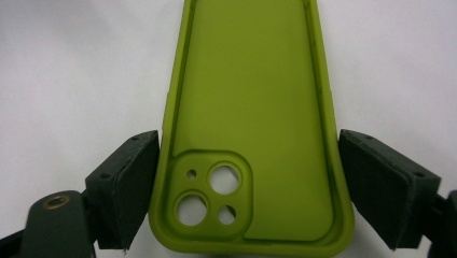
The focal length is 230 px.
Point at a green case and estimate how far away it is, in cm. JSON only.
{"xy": [249, 119], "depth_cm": 10.0}
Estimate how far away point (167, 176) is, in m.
0.090
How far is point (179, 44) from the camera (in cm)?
11.4
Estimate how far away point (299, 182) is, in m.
0.089
